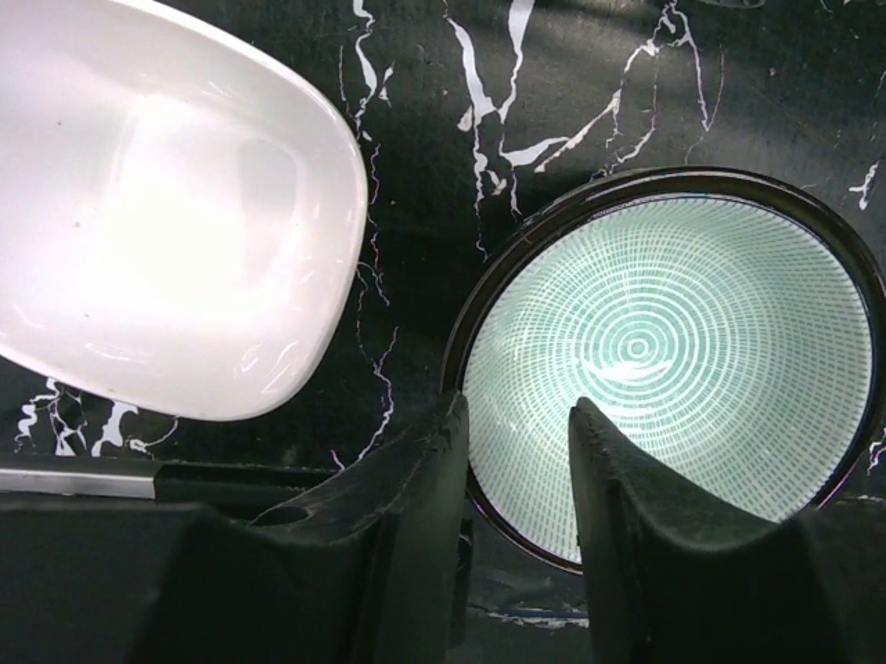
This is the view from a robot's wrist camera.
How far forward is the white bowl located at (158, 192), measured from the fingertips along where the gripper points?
About 7.1 centimeters
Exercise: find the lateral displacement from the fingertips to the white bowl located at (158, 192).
Left: 11.2 centimeters
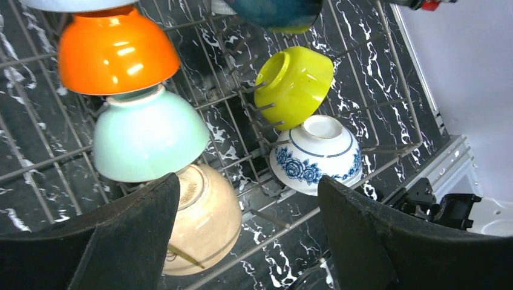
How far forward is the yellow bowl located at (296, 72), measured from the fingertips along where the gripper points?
About 17.0 centimeters
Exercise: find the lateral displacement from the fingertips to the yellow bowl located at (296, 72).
Right: 5.3 centimeters
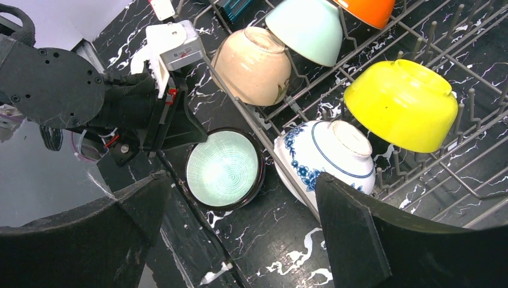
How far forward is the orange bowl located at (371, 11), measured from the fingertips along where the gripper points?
About 25.9 centimeters
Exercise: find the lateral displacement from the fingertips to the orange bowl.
Right: 16.0 centimeters
